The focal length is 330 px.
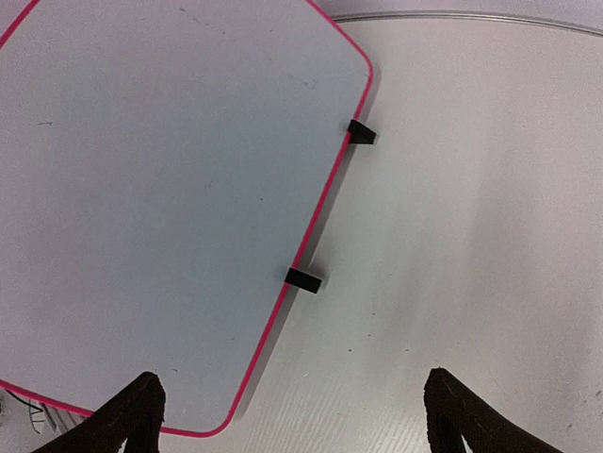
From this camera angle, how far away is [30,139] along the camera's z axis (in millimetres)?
143

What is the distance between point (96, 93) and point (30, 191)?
2.85 inches

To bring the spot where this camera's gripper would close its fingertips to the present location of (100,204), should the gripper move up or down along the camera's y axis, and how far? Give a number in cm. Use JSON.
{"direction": "up", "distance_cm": 6.6}

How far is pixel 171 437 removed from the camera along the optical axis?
29.8 centimetres

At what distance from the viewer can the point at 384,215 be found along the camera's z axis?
0.288 meters

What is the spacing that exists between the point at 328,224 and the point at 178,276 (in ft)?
0.499

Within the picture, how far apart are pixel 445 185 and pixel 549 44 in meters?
0.249

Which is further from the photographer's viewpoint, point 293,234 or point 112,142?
point 293,234

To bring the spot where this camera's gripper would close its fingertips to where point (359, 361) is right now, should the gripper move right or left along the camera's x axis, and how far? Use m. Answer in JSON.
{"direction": "right", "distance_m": 0.052}

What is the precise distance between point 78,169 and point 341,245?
8.85 inches

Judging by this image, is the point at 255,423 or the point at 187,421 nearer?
the point at 187,421

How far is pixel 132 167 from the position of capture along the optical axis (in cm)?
19.0

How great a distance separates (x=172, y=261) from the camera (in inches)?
8.51

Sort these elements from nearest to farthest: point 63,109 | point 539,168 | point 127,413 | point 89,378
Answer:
point 127,413 < point 63,109 < point 89,378 < point 539,168

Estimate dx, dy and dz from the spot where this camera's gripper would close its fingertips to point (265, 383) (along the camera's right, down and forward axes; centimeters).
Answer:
(-3.0, 9.4, 18.4)

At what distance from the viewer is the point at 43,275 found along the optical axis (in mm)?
157

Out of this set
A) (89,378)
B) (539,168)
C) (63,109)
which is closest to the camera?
(63,109)

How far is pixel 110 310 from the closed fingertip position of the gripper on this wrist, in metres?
0.157

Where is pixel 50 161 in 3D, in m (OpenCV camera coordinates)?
(-0.146, -0.039, 0.154)

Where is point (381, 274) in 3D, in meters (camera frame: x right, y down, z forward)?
(0.074, 0.040, 0.270)

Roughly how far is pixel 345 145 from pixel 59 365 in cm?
31.2

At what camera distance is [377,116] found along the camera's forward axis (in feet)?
1.093

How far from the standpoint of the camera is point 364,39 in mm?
392

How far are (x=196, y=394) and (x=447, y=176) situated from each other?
29.0 cm

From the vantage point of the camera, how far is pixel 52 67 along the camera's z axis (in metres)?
0.143

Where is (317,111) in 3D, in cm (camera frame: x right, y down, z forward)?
(2.1, -10.7, 28.7)

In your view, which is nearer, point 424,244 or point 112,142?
point 112,142
